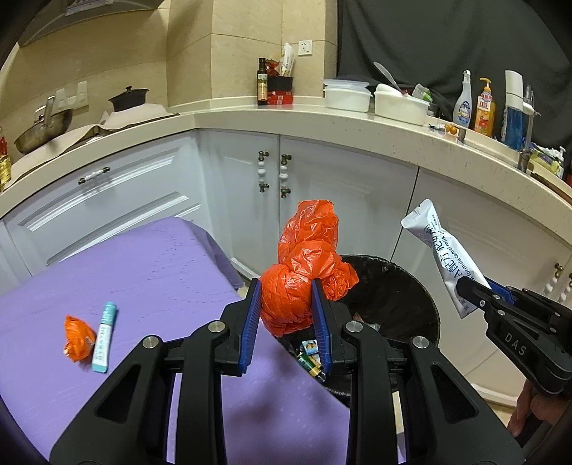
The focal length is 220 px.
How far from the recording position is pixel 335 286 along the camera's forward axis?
4.88 inches

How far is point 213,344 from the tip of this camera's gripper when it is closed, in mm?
69

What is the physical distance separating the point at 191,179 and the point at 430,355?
35.00 inches

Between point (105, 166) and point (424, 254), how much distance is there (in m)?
0.902

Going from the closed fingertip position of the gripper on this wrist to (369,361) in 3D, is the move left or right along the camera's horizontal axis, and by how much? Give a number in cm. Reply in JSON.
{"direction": "right", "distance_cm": 2.5}

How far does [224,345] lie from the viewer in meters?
0.069

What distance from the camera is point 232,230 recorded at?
2.854 feet

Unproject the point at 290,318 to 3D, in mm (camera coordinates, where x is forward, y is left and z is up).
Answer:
(109, -2, -45)

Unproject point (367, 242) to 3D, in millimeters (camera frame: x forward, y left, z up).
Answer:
(500, -189, -26)

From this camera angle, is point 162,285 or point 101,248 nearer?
point 162,285

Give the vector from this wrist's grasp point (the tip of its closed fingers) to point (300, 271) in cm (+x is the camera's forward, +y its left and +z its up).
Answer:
(-1.2, -0.7, 1.3)

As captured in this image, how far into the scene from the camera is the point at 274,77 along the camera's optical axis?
0.830 meters

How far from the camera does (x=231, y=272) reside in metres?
0.577

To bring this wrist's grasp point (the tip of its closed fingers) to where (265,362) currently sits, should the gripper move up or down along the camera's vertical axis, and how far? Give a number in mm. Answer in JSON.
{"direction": "down", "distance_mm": 86}

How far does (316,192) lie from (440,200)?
0.954 feet

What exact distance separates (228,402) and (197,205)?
83.8 cm

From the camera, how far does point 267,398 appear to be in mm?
147

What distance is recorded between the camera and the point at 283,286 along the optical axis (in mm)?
111

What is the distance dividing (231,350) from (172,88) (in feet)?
4.408

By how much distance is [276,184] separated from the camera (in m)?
0.595

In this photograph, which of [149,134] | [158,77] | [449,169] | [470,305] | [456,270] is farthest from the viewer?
[158,77]

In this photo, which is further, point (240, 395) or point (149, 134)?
point (149, 134)

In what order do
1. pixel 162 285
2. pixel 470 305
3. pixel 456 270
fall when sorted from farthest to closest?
1. pixel 162 285
2. pixel 456 270
3. pixel 470 305

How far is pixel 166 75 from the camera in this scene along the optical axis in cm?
89.5

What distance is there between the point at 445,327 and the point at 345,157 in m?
0.492

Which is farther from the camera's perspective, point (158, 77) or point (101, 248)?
point (158, 77)

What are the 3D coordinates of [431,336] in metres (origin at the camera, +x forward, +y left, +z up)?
(0.265, -0.227, -0.165)
